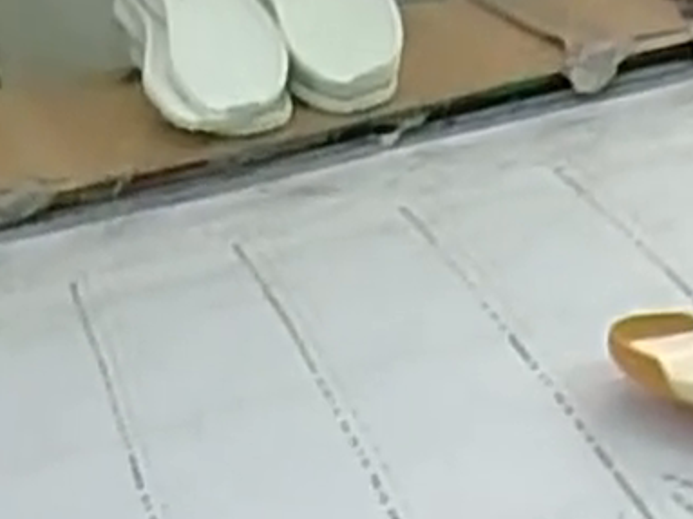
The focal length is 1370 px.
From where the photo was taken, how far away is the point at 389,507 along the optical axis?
78.5cm

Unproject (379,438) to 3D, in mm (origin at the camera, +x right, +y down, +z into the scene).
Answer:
(20, 112, 849)

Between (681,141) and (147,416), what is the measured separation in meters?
0.55

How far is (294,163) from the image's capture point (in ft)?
4.05

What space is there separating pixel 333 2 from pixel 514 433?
0.57m

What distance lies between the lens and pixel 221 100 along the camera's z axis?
1.21m

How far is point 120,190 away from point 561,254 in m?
0.39

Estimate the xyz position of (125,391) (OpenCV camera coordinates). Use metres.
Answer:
(-0.148, 0.088, 0.909)

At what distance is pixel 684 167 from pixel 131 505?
576 mm

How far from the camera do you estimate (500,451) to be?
2.718 feet

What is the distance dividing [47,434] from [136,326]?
5.32 inches

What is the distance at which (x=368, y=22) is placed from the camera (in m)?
1.27

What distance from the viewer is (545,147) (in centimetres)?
121.0

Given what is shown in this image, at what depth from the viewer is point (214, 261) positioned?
1069 mm

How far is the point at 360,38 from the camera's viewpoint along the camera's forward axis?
1.26m

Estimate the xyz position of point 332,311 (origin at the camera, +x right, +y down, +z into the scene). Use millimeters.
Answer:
(-11, 38, 989)

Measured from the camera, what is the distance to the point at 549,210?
1.10m
